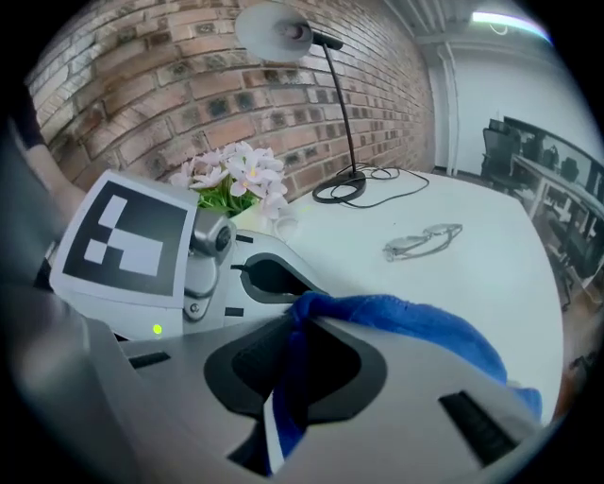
[request] In this image, is the surface at (x=266, y=268) over 200 mm away from the camera? Reply YES or NO.
[reply] NO.
[request] How much depth separates the surface at (x=267, y=252) from the surface at (x=286, y=232)? No need to be exact.
[reply] By about 157 mm.
[request] between the surface at (x=318, y=122) and the surface at (x=217, y=308) which is further from camera
[reply] The more distant is the surface at (x=318, y=122).
